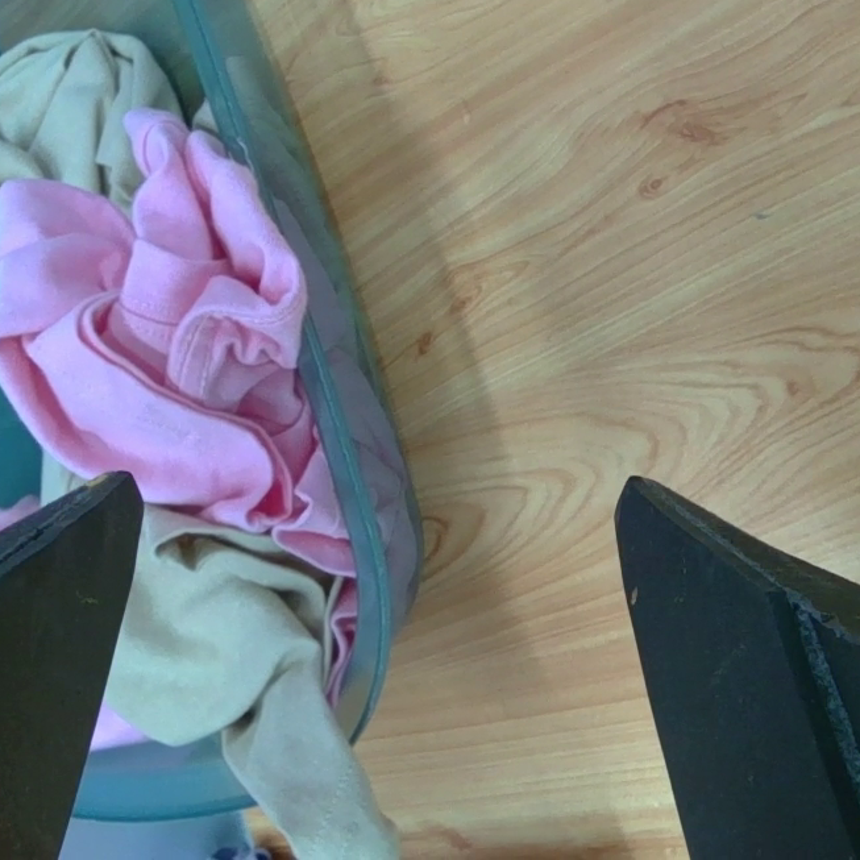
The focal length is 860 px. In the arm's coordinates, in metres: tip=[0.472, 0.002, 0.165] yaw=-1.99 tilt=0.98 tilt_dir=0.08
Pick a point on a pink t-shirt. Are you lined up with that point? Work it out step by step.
Pink t-shirt: at (161, 348)
Spot straight below the gripper: (654, 433)
Error right in the image ≈ -0.097 m
Error up in the image ≈ 0.026 m
Image right, in the arm's axes = (cos(yaw), sin(yaw)) = (cos(-1.99), sin(-1.99)) = (-0.407, -0.913)
Image up, in the arm's axes = (-sin(yaw), cos(yaw)) = (0.913, -0.407)
Move = error right * image right + error up * image up = -0.097 * (-0.407, -0.913) + 0.026 * (0.913, -0.407) = (0.063, 0.078) m
New position = tip + move = (0.472, 0.002) + (0.063, 0.078) = (0.535, 0.080) m
Length of the move = sqrt(0.063^2 + 0.078^2) = 0.100 m
Lined up (within 0.02 m)? 0.100 >= 0.02, so no
